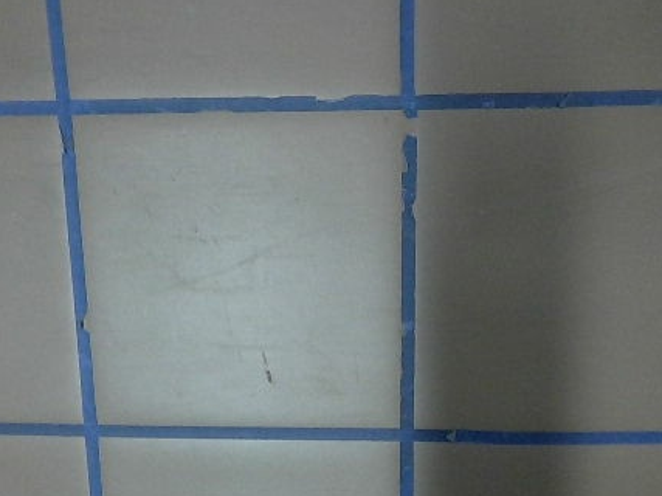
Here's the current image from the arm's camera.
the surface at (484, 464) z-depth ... 21 inches
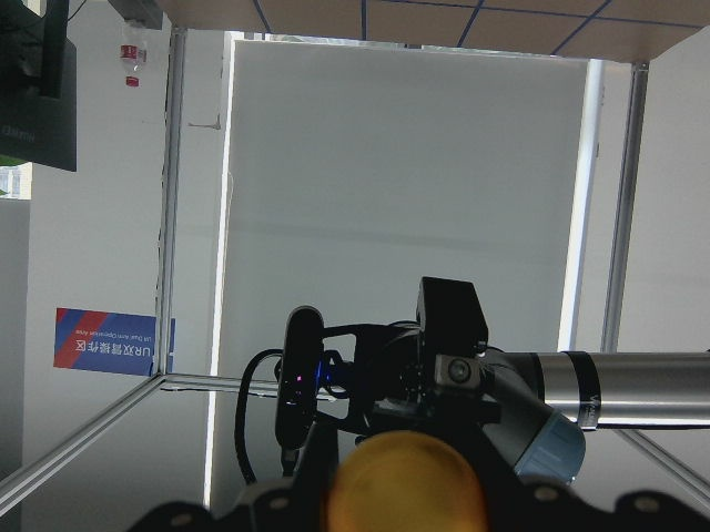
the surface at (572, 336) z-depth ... 93 inches
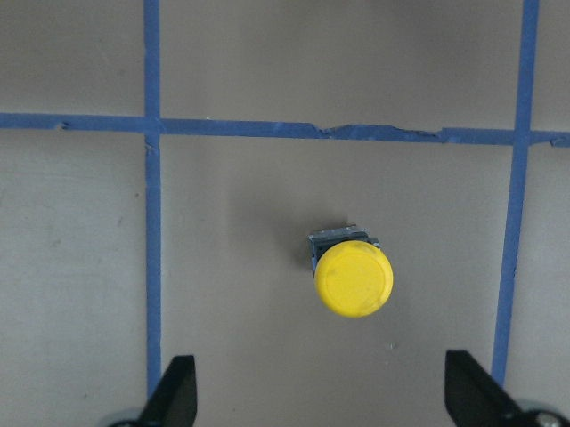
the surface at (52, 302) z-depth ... 11 inches
